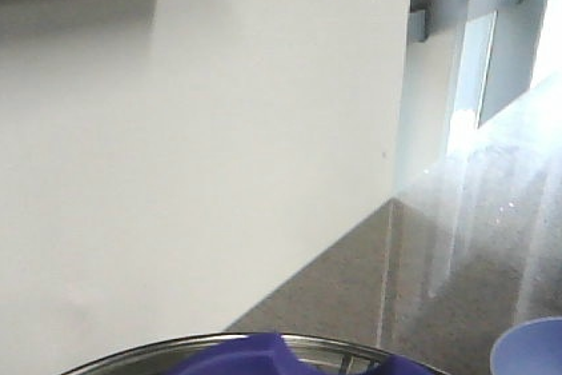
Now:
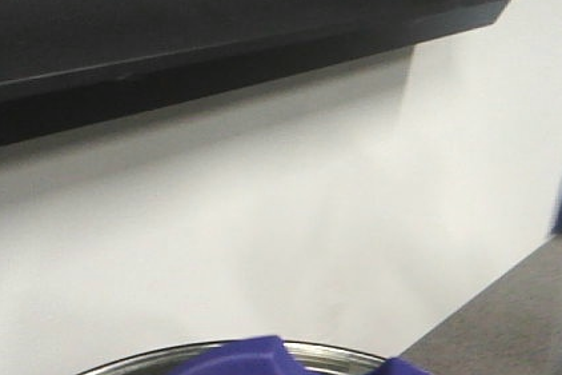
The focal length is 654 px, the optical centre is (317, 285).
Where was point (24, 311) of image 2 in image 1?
out of view
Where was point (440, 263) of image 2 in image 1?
[234, 246]
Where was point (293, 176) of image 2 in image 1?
out of view
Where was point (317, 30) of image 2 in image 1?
out of view
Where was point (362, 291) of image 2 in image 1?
[124, 285]
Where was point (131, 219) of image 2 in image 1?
out of view
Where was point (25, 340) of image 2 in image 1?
out of view
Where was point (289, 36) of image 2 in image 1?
out of view
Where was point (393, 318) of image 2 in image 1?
[175, 314]
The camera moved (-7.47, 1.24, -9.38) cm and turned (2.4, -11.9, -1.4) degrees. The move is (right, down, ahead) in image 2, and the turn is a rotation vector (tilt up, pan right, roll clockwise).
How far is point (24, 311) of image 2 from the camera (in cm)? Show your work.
Same point in image 1: out of view, so can't triangulate
Depth by eye: about 32.6 cm
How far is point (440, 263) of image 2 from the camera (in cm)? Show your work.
Same point in image 1: (234, 246)
Lens distortion: small
With the camera's turn undone = (234, 246) rotated by (-2.4, 11.9, 1.4) degrees = (371, 273)
Parallax in x = 371 - 440 = -69 px
Pixels from centre = 371 - 317 = 54 px
Depth = (focal length * move right - pixels from centre * move ahead) / parallax = (654 * (-7.47) - 54 * (-9.38)) / (-69) = (-4885.38 - (-506.52)) / (-69) = -4378.86 / (-69) = 63.5 cm
